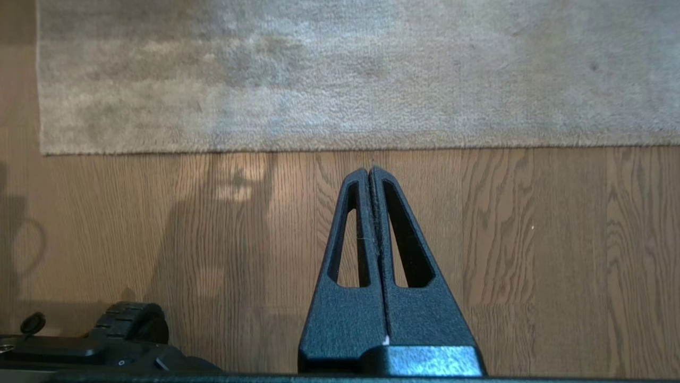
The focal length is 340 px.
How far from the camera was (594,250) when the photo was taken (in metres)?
0.590

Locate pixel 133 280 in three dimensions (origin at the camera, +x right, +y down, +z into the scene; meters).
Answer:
(-0.364, 0.148, 0.599)

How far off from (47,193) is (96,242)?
0.122m

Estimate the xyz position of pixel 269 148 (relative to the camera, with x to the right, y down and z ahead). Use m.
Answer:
(-0.123, -0.079, 0.587)

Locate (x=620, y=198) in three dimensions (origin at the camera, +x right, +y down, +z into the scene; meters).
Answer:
(0.486, 0.005, 0.589)

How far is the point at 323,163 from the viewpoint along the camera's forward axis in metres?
0.591

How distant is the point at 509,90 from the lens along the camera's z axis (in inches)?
22.87

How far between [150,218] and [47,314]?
0.246 meters

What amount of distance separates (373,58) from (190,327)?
1.841 feet

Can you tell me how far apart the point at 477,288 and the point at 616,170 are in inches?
12.46

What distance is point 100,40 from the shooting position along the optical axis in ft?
1.920

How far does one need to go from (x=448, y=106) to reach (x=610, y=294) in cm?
43.1

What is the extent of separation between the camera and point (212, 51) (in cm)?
58.4

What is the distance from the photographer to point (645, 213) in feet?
1.942

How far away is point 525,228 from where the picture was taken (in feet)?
1.921

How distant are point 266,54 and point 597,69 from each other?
0.568m

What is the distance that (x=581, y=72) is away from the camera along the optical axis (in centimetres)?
58.1

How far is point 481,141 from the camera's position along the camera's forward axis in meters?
0.581
